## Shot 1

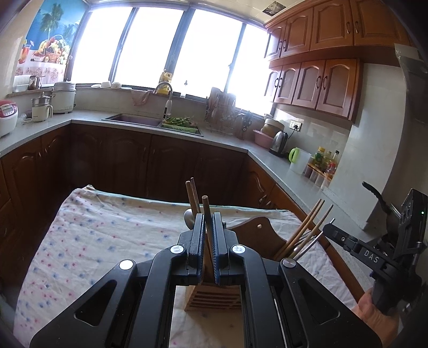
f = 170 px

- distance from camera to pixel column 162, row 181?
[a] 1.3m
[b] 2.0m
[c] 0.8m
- a
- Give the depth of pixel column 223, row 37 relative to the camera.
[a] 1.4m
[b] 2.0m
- a
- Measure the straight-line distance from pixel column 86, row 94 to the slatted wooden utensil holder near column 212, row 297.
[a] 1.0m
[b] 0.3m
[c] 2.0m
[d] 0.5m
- c
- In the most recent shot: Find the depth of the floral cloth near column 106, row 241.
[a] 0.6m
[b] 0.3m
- b
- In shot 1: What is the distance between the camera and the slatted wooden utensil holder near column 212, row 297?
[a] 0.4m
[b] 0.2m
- b
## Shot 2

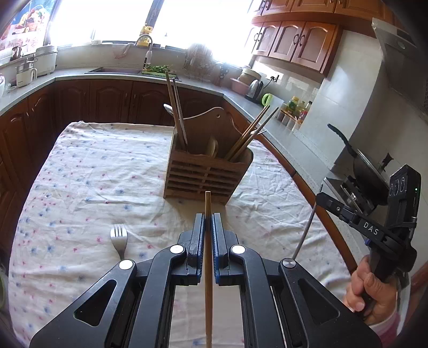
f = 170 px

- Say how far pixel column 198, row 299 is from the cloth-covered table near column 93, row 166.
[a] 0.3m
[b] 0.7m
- a
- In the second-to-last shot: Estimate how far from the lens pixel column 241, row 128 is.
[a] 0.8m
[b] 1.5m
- b
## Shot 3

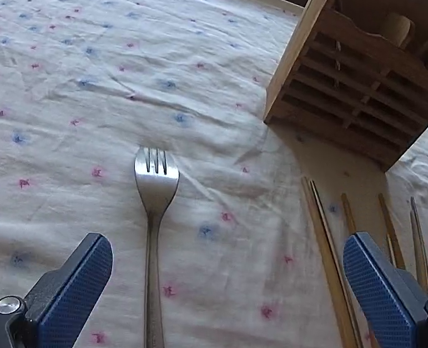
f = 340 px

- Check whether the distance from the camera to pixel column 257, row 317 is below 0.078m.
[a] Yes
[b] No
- b
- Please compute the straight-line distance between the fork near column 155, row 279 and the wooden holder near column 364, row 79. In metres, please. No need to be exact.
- 0.2m.
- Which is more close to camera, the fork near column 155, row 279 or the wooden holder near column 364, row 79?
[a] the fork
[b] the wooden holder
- a
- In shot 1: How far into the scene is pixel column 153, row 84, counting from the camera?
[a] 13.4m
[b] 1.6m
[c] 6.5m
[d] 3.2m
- b
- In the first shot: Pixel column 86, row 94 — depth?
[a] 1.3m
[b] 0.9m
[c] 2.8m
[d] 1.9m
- a
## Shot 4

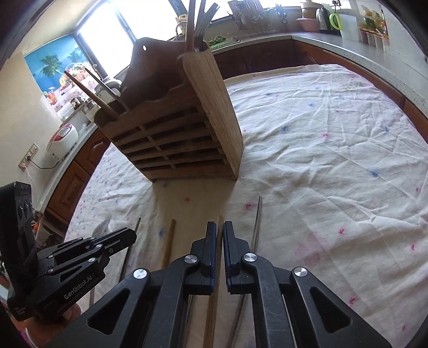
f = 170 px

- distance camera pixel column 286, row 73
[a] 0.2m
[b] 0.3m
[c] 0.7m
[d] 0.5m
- b
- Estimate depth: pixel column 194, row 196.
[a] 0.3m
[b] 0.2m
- b
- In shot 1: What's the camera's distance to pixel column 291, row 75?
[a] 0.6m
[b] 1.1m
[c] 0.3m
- b
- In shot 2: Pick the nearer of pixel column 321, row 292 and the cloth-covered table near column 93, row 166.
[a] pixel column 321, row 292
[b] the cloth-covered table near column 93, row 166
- a
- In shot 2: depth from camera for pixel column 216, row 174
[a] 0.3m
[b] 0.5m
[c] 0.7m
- a
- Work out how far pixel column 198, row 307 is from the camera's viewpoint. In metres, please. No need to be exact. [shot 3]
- 0.2m.
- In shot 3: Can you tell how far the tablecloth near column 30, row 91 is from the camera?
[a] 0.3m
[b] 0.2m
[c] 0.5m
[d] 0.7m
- b
